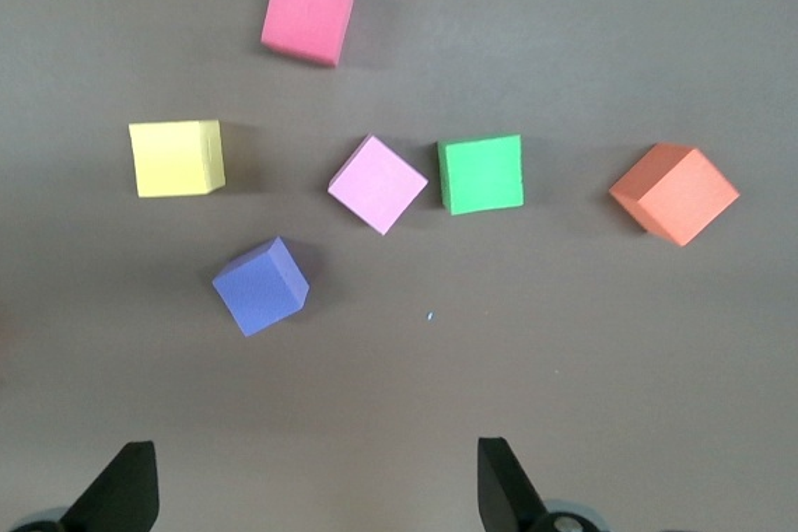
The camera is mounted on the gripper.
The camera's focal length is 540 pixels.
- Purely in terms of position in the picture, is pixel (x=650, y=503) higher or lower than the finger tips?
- Lower
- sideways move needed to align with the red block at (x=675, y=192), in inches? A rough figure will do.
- 11 inches to the right
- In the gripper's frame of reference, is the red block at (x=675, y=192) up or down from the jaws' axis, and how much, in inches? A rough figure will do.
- 3 inches up
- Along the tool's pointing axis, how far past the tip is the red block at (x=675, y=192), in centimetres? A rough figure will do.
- Roughly 29 centimetres
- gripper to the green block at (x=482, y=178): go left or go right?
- Right
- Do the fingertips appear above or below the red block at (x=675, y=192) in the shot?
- Below
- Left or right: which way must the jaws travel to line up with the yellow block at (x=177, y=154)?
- Left
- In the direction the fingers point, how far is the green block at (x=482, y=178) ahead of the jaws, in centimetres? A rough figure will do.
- Roughly 30 centimetres
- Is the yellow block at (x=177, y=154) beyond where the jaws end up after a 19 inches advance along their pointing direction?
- No
